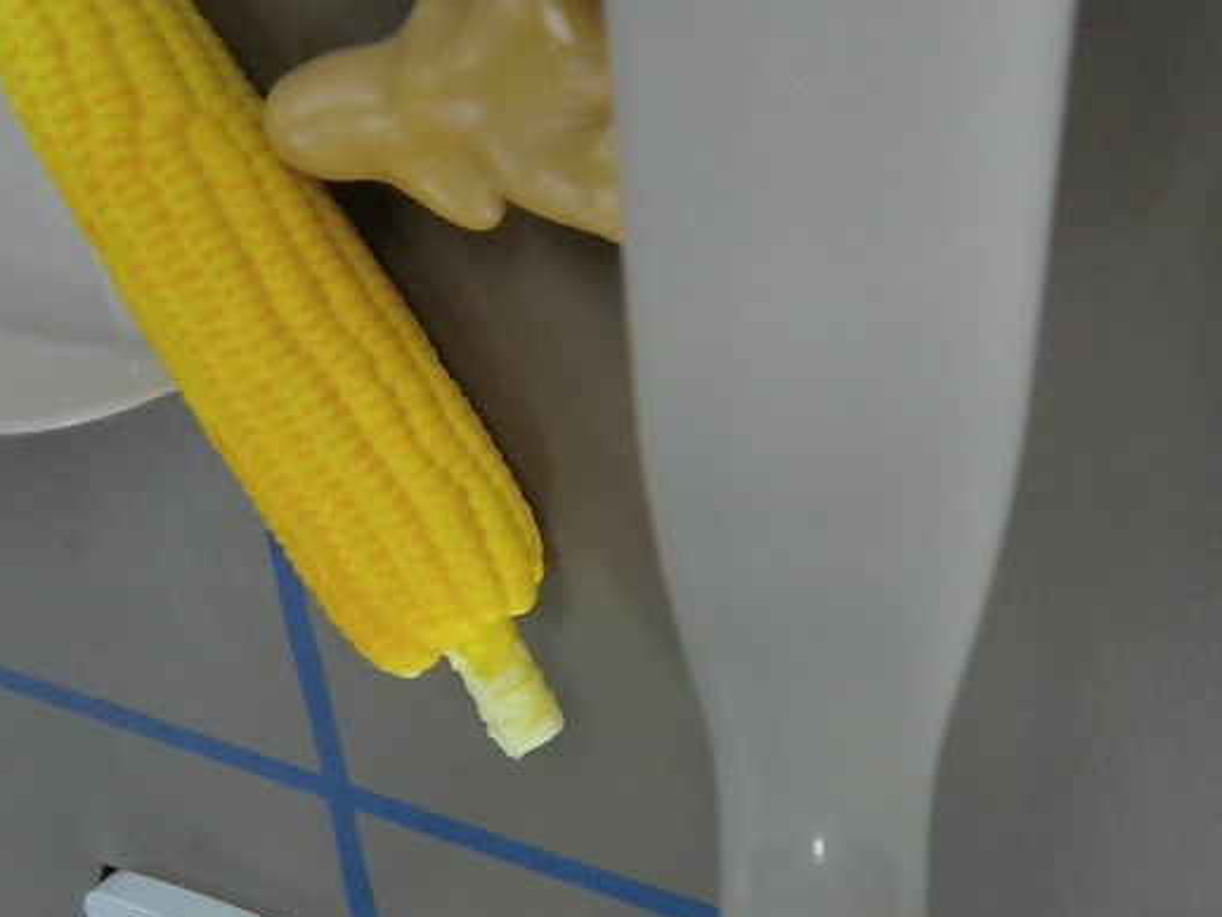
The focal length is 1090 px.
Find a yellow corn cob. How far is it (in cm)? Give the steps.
Pixel: (301, 360)
Opposite edges: (198, 414), (395, 288)
Apparent span = sqrt((395 - 198)^2 + (414 - 288)^2) = 234 px
Actual span: about 4.7 cm
Distance from the camera = focal length * actual span / apparent span = 1090 * 4.7 / 234 = 21.9 cm
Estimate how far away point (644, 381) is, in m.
0.15
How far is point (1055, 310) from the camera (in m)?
0.19
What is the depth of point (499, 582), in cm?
23.5
